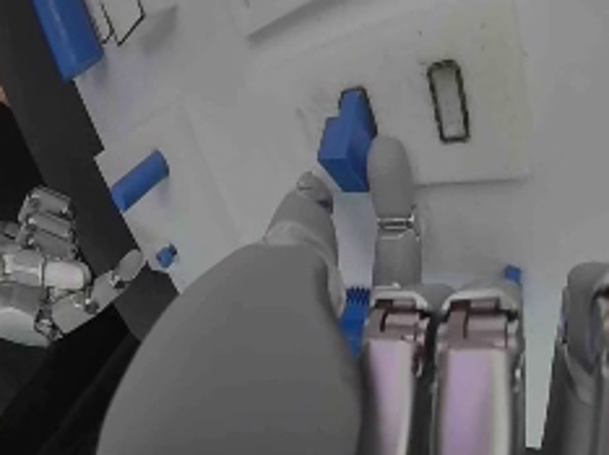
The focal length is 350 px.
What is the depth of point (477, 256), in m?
0.148
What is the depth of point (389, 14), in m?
0.115
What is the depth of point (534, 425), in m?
0.184
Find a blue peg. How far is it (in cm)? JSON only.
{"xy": [347, 133], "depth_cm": 12.3}
